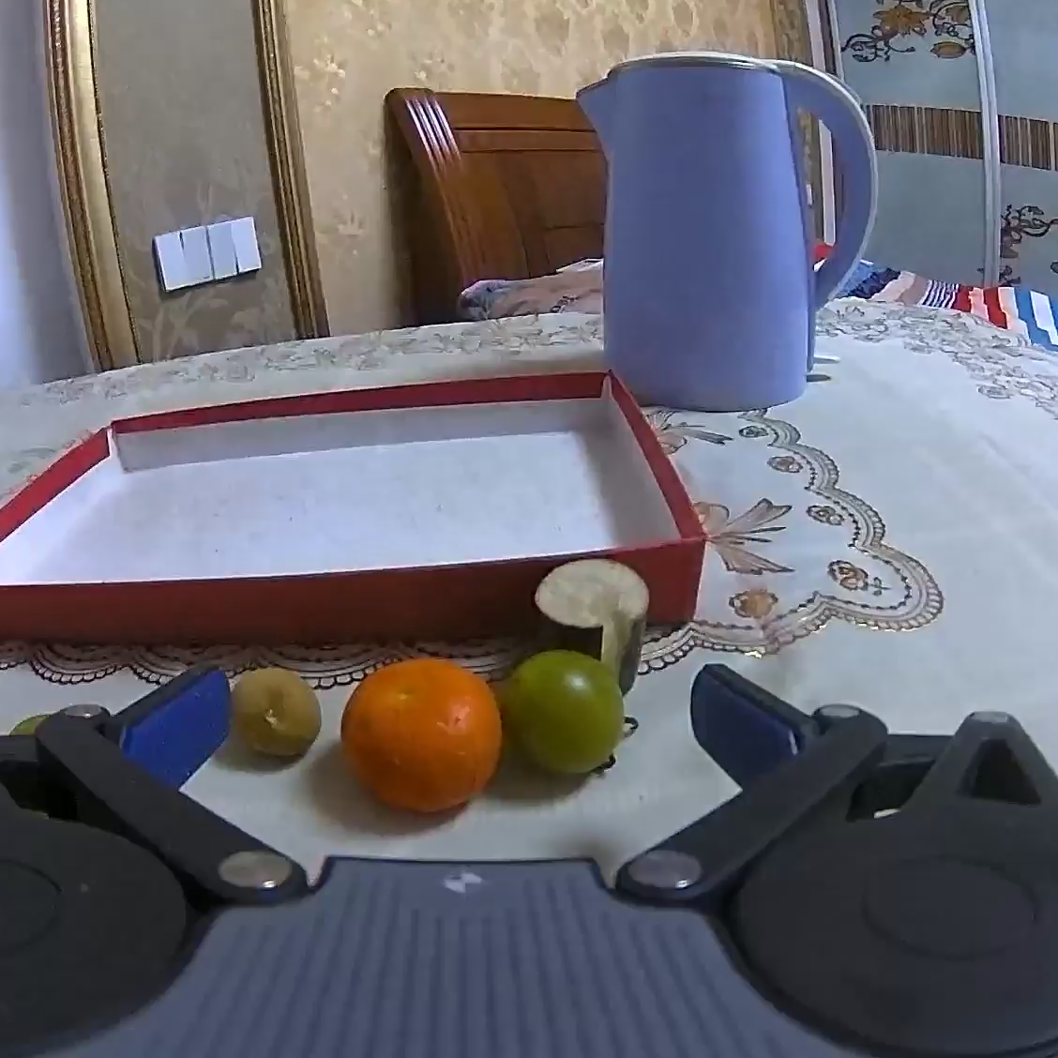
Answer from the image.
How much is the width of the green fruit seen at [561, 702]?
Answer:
3.3 cm
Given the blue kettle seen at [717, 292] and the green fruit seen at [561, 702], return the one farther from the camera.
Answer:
The blue kettle
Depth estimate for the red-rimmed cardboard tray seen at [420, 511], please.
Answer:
33.5 cm
